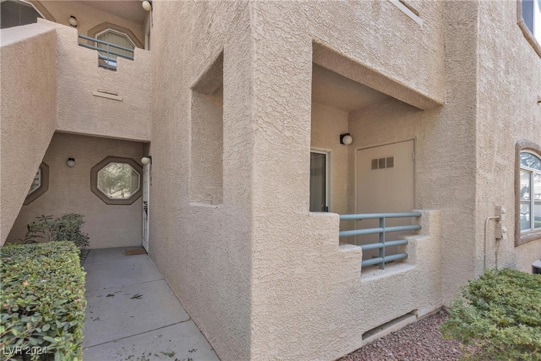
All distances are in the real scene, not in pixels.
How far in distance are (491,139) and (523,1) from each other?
4.36 metres

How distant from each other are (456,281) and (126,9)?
38.5 ft

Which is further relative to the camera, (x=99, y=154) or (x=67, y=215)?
(x=99, y=154)

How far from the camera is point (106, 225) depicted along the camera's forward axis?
7508mm

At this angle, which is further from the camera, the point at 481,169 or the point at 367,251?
the point at 367,251

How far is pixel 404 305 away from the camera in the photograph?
347 cm

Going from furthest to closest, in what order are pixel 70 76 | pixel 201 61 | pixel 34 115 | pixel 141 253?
pixel 141 253
pixel 70 76
pixel 34 115
pixel 201 61

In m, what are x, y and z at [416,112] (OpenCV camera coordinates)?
(2.72, -1.27, 4.38)

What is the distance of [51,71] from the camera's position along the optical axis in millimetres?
5246

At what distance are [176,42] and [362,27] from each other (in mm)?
3535

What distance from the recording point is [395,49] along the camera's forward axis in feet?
11.3

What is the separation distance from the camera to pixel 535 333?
201cm

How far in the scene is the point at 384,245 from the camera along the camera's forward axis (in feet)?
11.2

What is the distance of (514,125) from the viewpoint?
4738 mm

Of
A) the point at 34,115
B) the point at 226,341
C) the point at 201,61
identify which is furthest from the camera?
the point at 34,115

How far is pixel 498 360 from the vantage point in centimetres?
207

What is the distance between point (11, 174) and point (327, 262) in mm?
4720

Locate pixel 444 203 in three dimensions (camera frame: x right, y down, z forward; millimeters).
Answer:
(2923, 383, 3953)

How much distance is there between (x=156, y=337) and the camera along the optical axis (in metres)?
3.21

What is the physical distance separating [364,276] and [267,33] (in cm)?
311

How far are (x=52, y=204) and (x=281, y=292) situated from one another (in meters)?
7.82

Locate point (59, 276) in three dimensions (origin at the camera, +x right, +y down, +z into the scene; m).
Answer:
(-1.70, 0.77, 1.89)

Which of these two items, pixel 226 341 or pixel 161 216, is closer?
pixel 226 341
